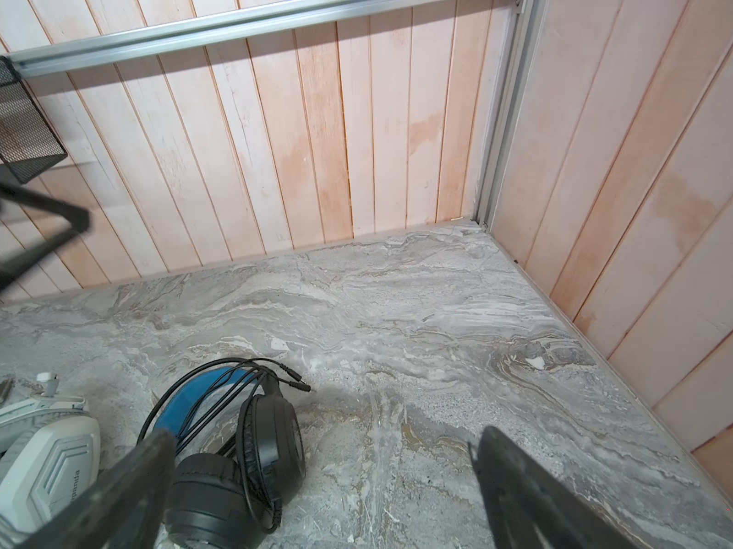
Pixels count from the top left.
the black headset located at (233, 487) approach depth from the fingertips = 3 in
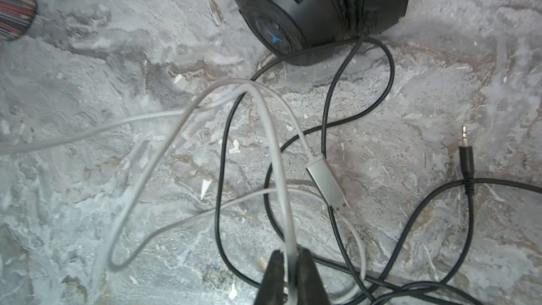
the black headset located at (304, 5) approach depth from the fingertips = 5 in
